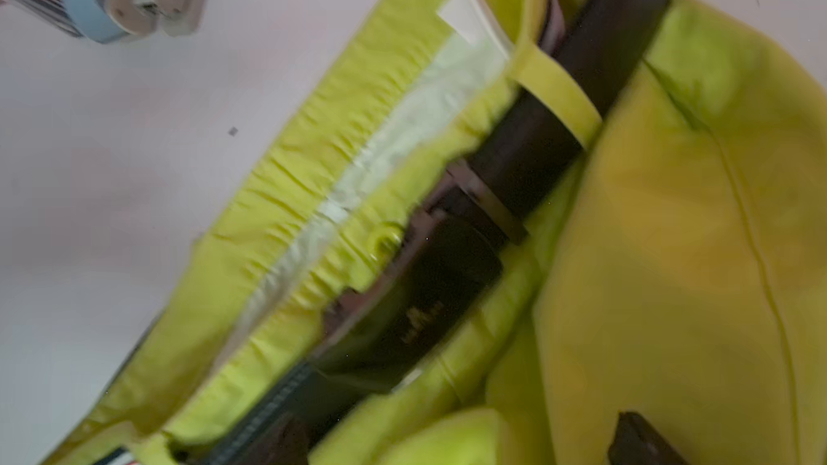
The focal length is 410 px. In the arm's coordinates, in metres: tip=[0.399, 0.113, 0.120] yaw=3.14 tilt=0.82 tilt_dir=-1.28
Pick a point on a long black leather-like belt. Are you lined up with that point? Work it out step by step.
Long black leather-like belt: at (594, 23)
Going straight down, the gripper lands at: (538, 389)
Error right in the picture ≈ 0.038 m
Error up in the picture ≈ 0.122 m
Picture right, in the arm's axes = (cos(yaw), sin(yaw)) = (cos(3.14), sin(3.14)) = (-1.000, 0.002)
Picture up, in the arm's axes = (-sin(yaw), cos(yaw)) = (-0.002, -1.000)
Move = error right × picture right + error up × picture up = 0.038 × (-1.000, 0.002) + 0.122 × (-0.002, -1.000) = (-0.038, -0.122) m
Target = tip + move = (0.399, 0.113) + (-0.038, -0.122) = (0.361, -0.009) m
Length of the move = √((-0.038)² + (-0.122)²) = 0.128 m
Lined up (within 0.02 m)? 0.128 ≥ 0.02, so no
